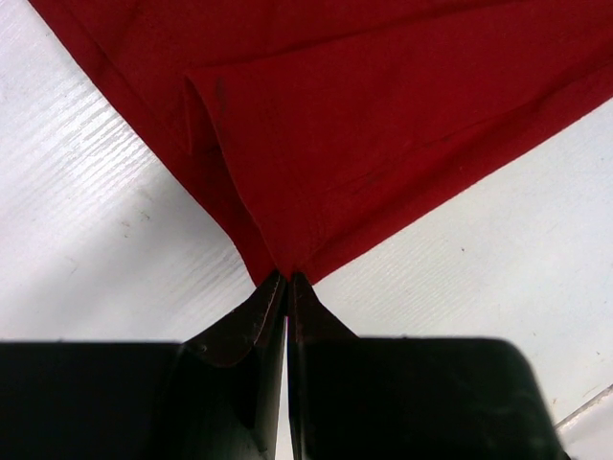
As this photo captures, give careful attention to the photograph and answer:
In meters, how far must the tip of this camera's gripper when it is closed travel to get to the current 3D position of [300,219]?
0.04

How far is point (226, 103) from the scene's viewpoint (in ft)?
0.52

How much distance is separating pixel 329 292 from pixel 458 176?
0.09m

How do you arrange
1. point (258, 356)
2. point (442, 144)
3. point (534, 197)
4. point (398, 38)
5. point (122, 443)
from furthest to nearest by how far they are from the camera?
point (534, 197), point (442, 144), point (398, 38), point (258, 356), point (122, 443)

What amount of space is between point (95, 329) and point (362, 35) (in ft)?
0.61

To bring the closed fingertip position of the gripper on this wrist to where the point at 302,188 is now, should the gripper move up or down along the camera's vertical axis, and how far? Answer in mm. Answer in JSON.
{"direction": "up", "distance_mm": 39}

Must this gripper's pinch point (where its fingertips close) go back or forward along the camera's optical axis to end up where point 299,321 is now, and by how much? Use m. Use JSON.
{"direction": "back", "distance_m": 0.057}

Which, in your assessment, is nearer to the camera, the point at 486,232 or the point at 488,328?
the point at 486,232

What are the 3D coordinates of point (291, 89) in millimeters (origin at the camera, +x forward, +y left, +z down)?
(161, 5, -63)

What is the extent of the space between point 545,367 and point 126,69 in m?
0.31

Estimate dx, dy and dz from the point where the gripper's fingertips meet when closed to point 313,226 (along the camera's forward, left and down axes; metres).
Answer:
(0.028, -0.011, -0.021)

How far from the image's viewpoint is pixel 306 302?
10.7 centimetres

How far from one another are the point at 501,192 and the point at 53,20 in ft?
0.72

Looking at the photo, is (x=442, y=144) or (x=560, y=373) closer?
(x=442, y=144)

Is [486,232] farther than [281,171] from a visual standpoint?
Yes

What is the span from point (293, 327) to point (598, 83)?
208 mm

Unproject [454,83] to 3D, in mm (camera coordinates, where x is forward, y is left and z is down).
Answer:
(173, -71, -71)

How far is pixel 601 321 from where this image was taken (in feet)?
0.85

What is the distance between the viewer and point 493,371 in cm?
3.3

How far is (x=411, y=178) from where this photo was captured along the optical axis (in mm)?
188

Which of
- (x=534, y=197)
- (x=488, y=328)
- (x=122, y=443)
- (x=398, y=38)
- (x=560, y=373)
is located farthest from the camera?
(x=560, y=373)

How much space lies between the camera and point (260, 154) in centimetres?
16.6

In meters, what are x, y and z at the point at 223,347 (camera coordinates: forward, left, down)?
(0.075, 0.016, 0.022)

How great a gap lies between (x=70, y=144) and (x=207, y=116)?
0.06 metres

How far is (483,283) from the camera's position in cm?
22.4

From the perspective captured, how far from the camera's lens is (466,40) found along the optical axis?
168 mm

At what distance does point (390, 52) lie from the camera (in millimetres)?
164
